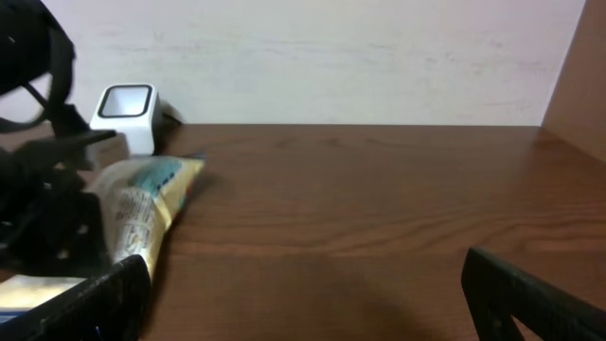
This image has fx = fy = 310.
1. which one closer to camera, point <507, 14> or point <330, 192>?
point <330, 192>
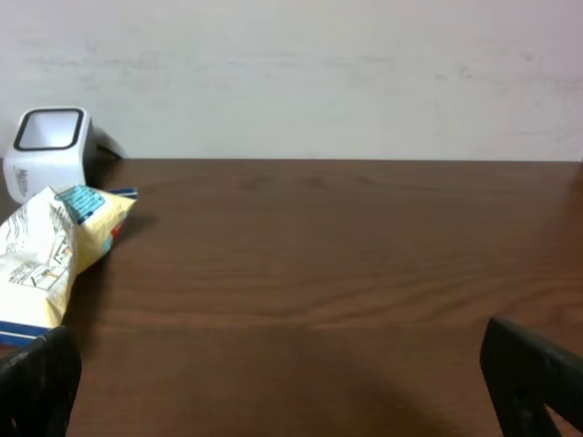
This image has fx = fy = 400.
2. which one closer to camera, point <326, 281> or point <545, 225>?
point <326, 281>
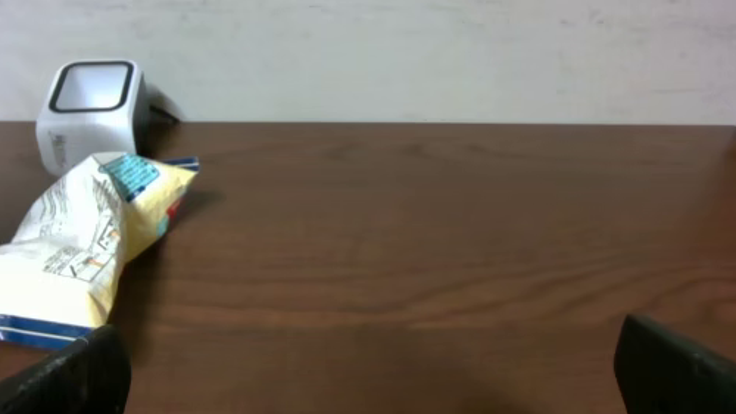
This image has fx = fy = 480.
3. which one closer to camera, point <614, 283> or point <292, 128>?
point <614, 283>
